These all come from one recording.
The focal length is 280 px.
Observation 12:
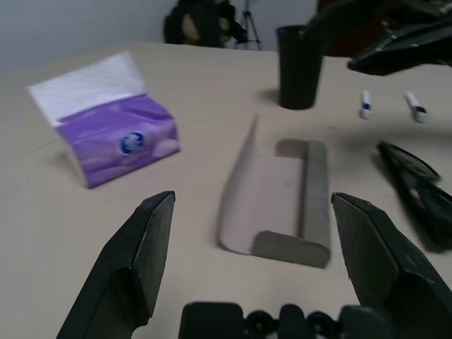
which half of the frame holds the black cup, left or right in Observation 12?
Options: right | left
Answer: right
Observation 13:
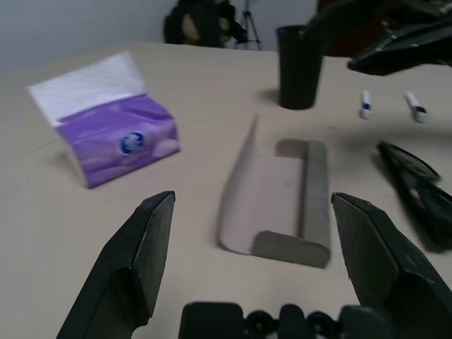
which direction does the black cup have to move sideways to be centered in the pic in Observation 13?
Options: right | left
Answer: left
